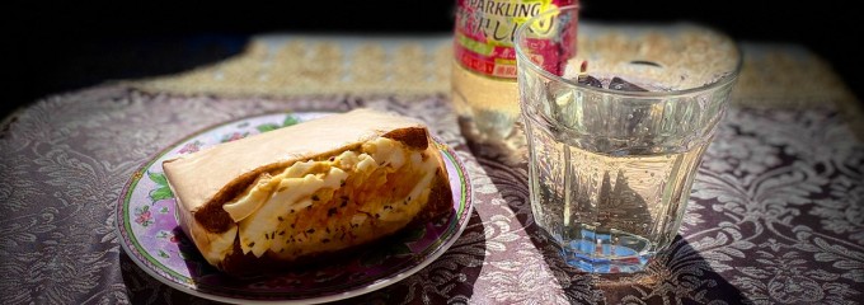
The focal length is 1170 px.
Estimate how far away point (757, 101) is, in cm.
69.0
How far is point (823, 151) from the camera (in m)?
0.638
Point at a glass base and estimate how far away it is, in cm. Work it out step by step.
Location: (606, 261)
Edges: (562, 254), (647, 263)
Size in the image = √((647 − 562)² + (263 − 254)²) = 85 px
True size ≈ 3.8 cm
Distance = focal length × true size / size in the image = 1170 × 3.8 / 85 = 52.3 cm
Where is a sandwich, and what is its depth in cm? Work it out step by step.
Location: (308, 189)
Edges: (178, 212), (442, 167)
Size in the image = √((442 − 178)² + (212 − 167)²) = 268 px
True size ≈ 11.3 cm
Distance = focal length × true size / size in the image = 1170 × 11.3 / 268 = 49.3 cm
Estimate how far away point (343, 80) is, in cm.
70.8
